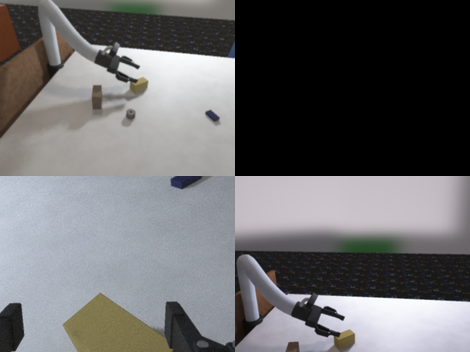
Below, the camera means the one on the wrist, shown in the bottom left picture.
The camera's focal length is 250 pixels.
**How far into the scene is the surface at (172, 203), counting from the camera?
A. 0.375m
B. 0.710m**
A

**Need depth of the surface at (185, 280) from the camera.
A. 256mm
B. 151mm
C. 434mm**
A

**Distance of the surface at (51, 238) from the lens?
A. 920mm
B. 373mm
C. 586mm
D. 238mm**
B

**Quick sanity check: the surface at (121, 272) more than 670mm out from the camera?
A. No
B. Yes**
A

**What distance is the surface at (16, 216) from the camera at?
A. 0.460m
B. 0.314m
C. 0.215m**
A

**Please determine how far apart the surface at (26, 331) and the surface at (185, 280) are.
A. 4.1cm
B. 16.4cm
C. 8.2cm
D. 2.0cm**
B

